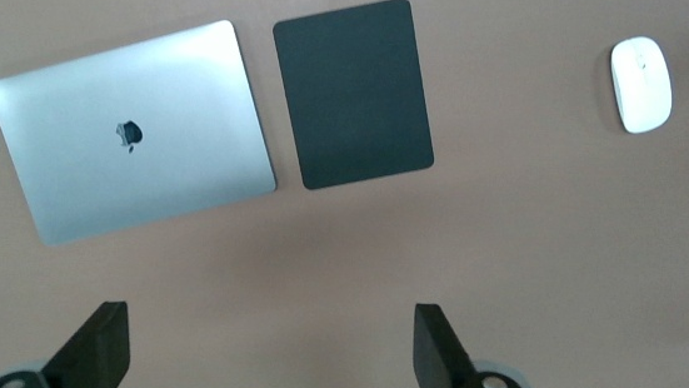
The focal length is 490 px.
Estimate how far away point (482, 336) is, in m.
0.63
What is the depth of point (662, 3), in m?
0.56
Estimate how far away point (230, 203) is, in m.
0.60
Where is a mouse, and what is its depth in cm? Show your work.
Position in the image: (642, 83)
Opposite edges: (634, 38), (650, 129)
Apparent size = √((650 − 634)² + (129 − 38)²) = 92 px
Real size ≈ 11.0 cm
Distance from the camera = focal length × real size / apparent size = 490 × 11.0 / 92 = 58.6 cm
